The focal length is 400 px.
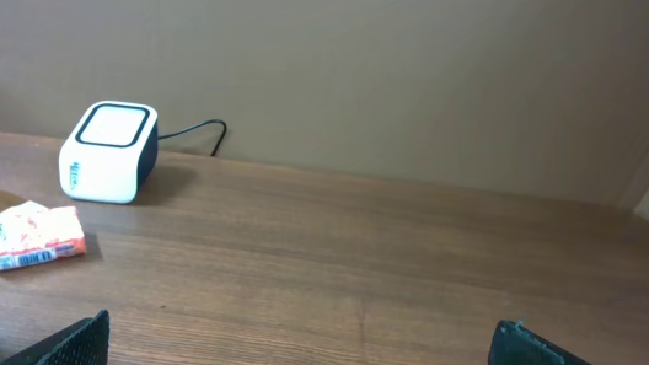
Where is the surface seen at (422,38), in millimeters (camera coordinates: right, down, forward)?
(134, -198, 564)

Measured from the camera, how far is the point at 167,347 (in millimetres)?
293

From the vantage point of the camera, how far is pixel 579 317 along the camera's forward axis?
0.404m

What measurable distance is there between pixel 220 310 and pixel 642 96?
65.8 cm

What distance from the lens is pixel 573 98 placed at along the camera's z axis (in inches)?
23.92

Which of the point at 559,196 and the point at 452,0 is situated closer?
the point at 452,0

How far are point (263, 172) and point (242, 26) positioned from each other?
8.17 inches

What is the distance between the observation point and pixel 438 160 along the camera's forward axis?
0.644 metres

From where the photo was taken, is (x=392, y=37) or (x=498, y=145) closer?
(x=392, y=37)

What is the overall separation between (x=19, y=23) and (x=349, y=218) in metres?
0.535

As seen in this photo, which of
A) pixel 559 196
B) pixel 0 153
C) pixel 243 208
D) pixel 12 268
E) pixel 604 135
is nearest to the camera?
pixel 12 268

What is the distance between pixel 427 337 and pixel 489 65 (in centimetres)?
40.8

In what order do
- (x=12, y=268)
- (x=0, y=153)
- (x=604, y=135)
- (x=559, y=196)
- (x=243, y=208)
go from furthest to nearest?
(x=559, y=196) > (x=604, y=135) > (x=0, y=153) > (x=243, y=208) > (x=12, y=268)

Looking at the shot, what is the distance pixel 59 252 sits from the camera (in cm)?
34.8

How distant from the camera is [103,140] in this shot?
1.483ft

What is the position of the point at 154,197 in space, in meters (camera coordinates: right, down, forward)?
(-0.214, 0.019, 0.486)

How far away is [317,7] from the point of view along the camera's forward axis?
0.542 m

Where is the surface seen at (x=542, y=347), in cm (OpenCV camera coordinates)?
(4.2, 3.2, 7.8)

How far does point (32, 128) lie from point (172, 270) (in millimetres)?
427

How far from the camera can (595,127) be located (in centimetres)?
62.7

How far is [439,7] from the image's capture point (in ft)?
1.799

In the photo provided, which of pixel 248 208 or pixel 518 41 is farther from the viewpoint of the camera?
pixel 518 41

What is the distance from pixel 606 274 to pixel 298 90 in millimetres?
456
